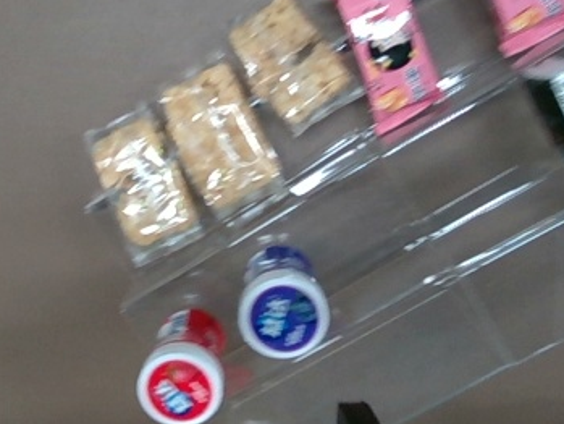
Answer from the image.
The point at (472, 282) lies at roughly 57.2 cm from the camera.
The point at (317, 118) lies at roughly 50.2 cm from the camera.
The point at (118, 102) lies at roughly 53.6 cm from the camera.
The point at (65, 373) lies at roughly 58.9 cm from the camera.
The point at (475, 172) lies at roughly 55.6 cm from the camera.
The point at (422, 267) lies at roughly 56.8 cm from the camera.
